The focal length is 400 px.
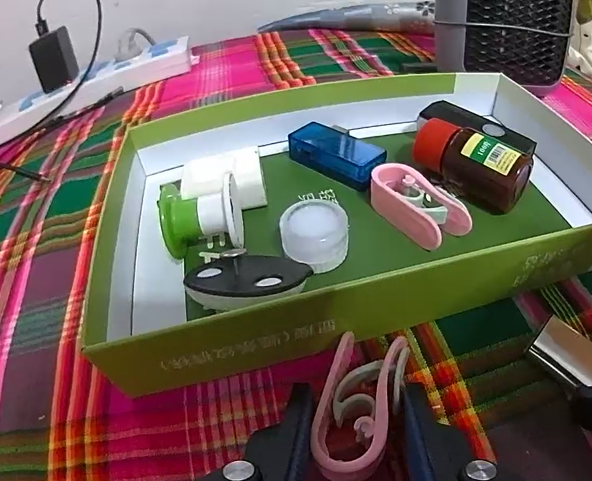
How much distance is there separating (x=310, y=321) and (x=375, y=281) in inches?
0.93

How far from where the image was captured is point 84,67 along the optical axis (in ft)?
1.659

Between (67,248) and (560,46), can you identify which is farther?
(560,46)

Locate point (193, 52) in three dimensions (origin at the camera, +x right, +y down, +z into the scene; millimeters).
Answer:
(-128, -227, 431)

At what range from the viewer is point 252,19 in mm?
542

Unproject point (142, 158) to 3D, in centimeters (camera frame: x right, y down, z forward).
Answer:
(-9.2, -5.0, 22.0)

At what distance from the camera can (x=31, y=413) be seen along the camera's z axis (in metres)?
0.128

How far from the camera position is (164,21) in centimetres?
50.7

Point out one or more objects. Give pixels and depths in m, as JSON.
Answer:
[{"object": "green cardboard tray", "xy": [290, 324], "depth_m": 0.118}, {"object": "pink-and-grey plastic clip", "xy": [355, 415], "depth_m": 0.115}]

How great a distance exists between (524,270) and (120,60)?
0.431 metres

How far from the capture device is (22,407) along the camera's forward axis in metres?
0.130

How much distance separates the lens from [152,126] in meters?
0.210

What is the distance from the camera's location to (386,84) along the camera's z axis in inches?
8.71

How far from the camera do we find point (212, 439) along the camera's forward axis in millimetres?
117

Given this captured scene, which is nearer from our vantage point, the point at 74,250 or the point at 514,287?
the point at 514,287

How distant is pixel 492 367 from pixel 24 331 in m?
0.208

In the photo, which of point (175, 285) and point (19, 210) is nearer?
point (175, 285)

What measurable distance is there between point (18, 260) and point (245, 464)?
0.675ft
